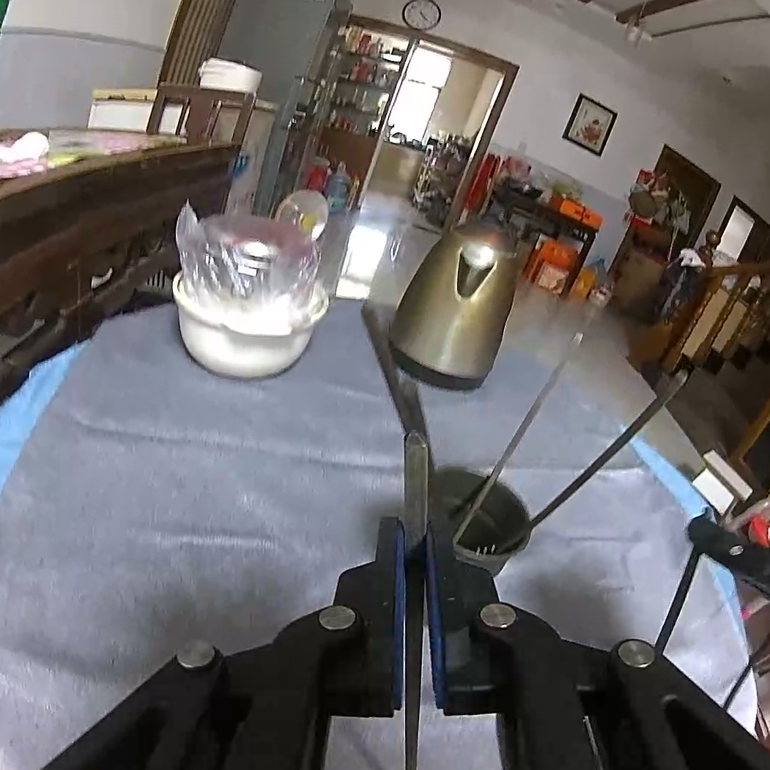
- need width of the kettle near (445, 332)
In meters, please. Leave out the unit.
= 0.137
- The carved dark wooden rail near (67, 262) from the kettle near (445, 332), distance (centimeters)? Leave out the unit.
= 47.2
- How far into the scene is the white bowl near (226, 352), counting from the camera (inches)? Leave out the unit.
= 17.3
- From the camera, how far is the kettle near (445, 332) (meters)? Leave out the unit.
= 0.562
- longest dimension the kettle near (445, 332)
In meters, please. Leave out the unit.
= 0.225
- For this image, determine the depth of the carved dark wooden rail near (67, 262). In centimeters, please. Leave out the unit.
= 37.7
